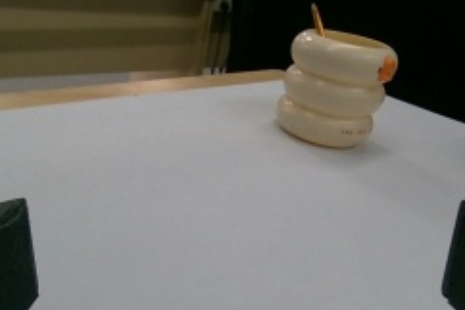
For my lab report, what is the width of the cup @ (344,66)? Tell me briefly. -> Looks like 9.7cm.
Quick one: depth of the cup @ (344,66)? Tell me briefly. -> I'd say 37.9cm.
